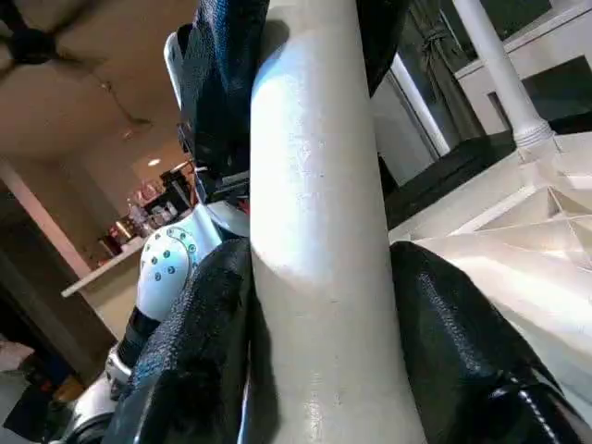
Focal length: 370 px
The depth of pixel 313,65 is 0.114 metres.
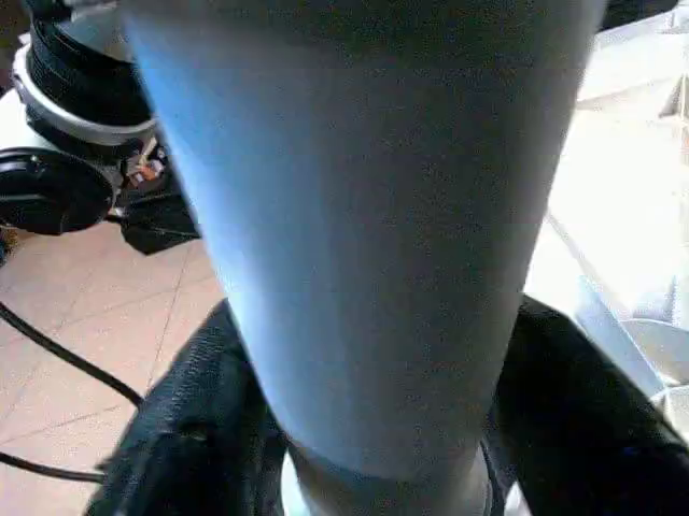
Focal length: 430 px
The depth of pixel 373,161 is 0.039 metres.
